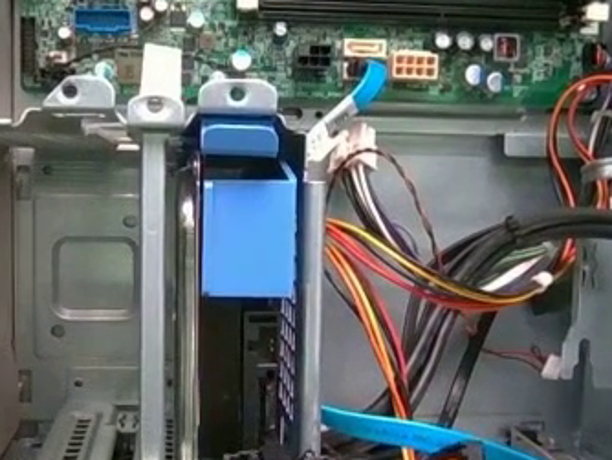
From the disk @ (246, 330) to pixel (585, 240) it is 7 inches.
From pixel (268, 310) to pixel (462, 136) it is 7 inches.
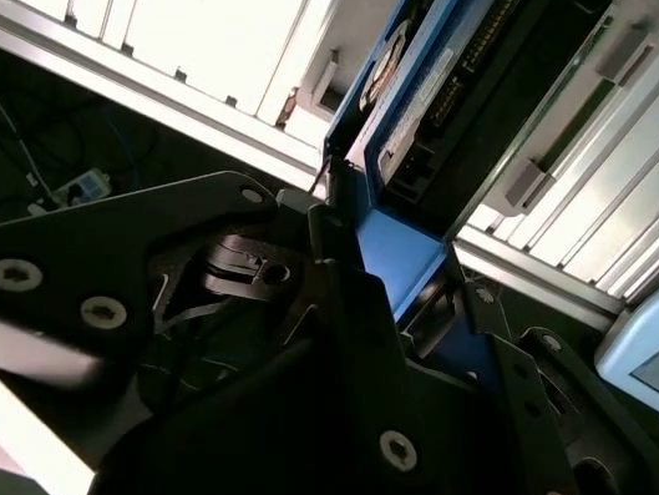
From the disk @ (414, 94) to pixel (569, 195) it is 13 inches.
From pixel (571, 292) to pixel (218, 434) it is 18 inches.
